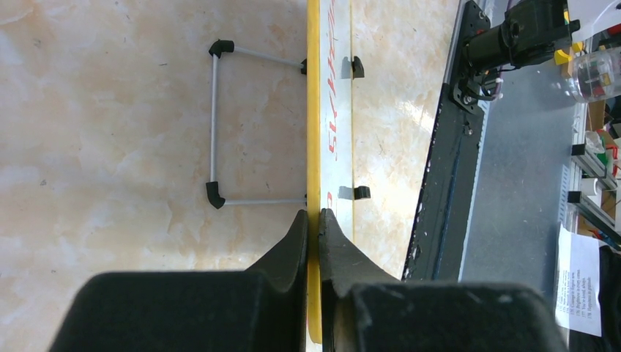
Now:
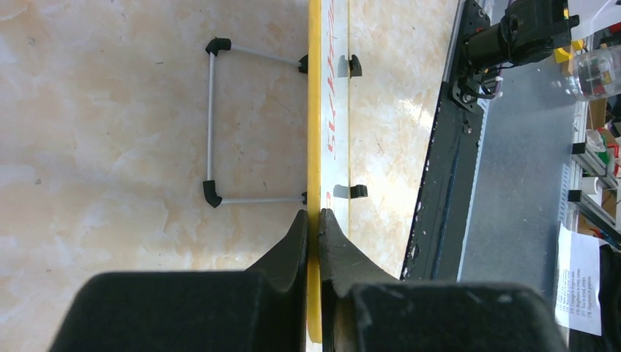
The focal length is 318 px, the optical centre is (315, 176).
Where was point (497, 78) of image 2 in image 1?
[497, 80]
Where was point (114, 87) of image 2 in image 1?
[119, 88]
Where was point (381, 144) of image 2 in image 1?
[382, 145]
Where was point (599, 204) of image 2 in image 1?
[598, 205]
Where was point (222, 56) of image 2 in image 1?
[226, 58]
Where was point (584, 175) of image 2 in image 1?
[584, 176]
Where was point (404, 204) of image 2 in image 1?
[405, 206]
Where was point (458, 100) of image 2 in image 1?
[459, 101]
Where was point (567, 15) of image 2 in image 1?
[568, 19]
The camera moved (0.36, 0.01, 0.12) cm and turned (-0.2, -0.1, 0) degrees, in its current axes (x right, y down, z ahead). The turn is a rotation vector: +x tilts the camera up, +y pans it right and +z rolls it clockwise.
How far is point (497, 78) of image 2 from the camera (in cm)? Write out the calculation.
Same point in image 1: (497, 80)
Lens distortion: small
With the camera's turn undone = (497, 80) rotated by (0.2, 0.1, 0) degrees = (498, 79)
Parallax in x = 498 - 497 = 1 px, too small to triangulate
Depth by eye: about 57.7 cm
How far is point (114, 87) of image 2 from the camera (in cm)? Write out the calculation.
Same point in image 1: (119, 88)
Lens distortion: small
With the camera's turn undone = (119, 88) rotated by (0.2, 0.1, 0) degrees = (120, 87)
Parallax in x = 120 - 114 = 6 px, too small to triangulate
Depth by eye: about 25.3 cm
